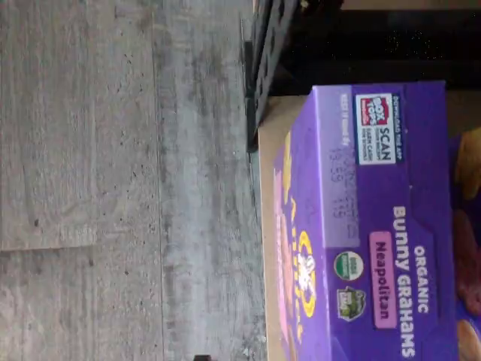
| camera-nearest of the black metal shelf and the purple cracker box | The purple cracker box. |
